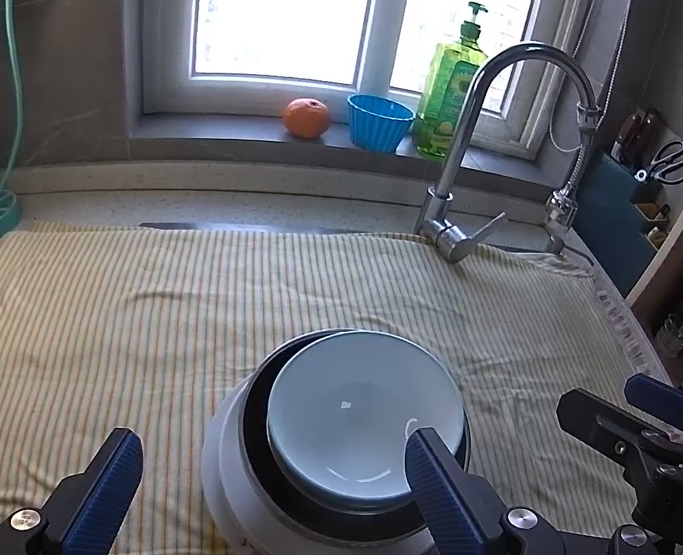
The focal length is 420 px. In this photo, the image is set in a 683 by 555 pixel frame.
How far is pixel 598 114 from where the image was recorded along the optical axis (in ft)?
1.479

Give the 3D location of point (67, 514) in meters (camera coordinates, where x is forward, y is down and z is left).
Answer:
(0.063, 0.048, 0.055)

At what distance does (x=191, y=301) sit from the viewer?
40.9 cm

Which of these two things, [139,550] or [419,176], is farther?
[419,176]

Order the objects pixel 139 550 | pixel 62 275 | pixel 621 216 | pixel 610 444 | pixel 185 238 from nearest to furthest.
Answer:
pixel 610 444, pixel 139 550, pixel 62 275, pixel 185 238, pixel 621 216

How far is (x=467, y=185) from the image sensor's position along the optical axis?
726mm

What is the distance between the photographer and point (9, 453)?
241 millimetres

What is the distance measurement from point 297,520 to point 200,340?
225 millimetres

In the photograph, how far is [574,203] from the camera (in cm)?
54.4

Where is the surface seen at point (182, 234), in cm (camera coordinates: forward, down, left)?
(49.0, -5.5, 19.3)

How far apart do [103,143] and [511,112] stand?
79.1 centimetres

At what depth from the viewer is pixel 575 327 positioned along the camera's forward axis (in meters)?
0.525

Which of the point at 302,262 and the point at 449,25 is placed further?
the point at 449,25

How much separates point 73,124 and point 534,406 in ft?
2.366

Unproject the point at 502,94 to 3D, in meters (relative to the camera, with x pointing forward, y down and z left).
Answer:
(0.816, -0.400, -0.362)

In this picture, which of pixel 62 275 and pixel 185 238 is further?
pixel 185 238

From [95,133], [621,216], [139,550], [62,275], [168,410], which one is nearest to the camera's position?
[139,550]

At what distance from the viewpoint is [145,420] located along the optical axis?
1.001 feet

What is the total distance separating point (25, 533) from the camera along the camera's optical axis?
0.054 m

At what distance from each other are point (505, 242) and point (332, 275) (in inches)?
14.89

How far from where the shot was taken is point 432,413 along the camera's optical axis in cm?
22.9

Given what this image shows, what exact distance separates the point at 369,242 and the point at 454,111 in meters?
0.287

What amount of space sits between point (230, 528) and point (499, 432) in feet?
0.887
